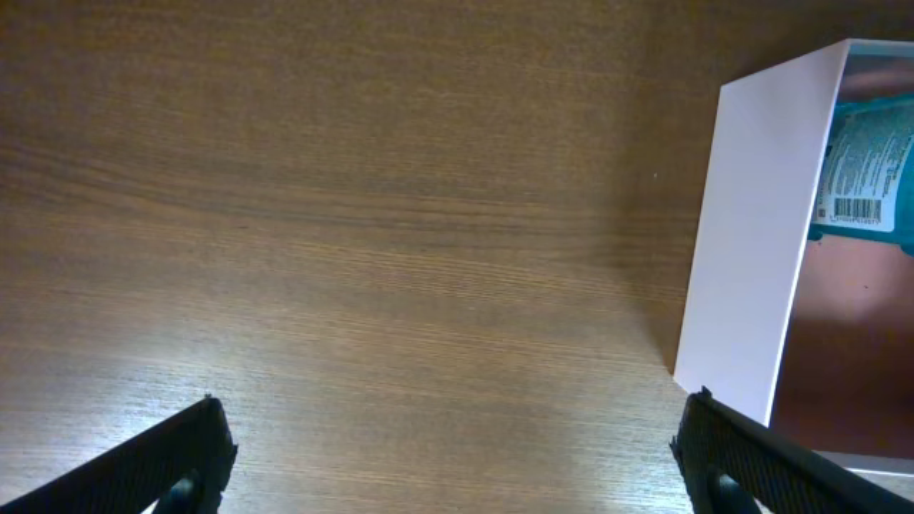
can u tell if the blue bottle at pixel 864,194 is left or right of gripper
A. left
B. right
B.
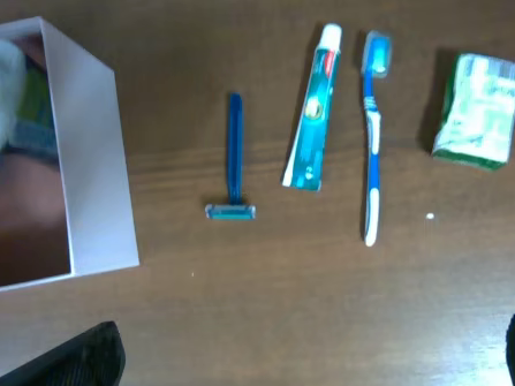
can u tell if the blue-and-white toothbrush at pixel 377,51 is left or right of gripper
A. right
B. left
A.
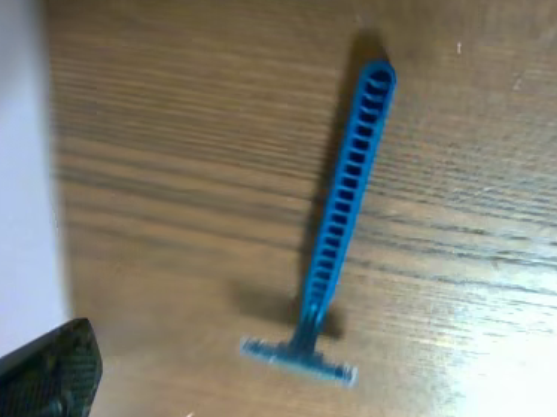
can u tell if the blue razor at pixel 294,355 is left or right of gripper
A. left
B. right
A.
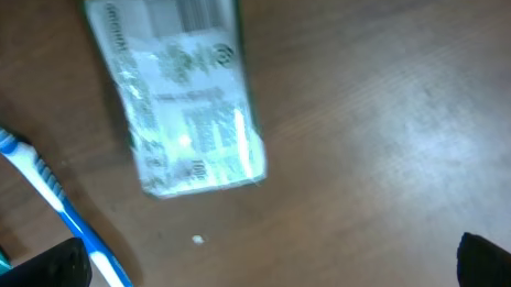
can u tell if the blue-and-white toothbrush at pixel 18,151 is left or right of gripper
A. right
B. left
B.
